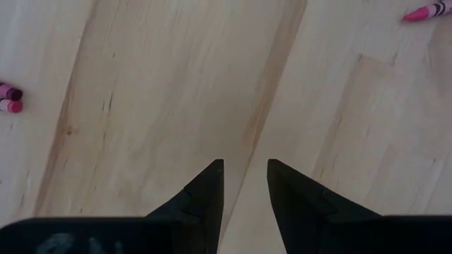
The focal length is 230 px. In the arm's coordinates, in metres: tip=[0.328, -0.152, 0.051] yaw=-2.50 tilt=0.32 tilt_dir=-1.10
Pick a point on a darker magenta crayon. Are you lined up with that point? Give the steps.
Darker magenta crayon: at (13, 95)
Going straight down, the gripper lands at: (237, 153)
Gap right in the picture ≈ -0.151 m
Gap up in the picture ≈ 0.042 m
Picture right, in the arm's axes = (cos(yaw), sin(yaw)) = (cos(-2.50), sin(-2.50)) = (-0.801, -0.598)
Picture up, in the arm's axes = (-sin(yaw), cos(yaw)) = (0.598, -0.801)
Move = gap right * picture right + gap up * picture up = -0.151 * (-0.801, -0.598) + 0.042 * (0.598, -0.801) = (0.146, 0.057) m
New position = tip + move = (0.328, -0.152) + (0.146, 0.057) = (0.474, -0.095) m
Length of the move = sqrt(0.146^2 + 0.057^2) = 0.157 m
Lined up (within 0.02 m)? 0.157 >= 0.02, so no
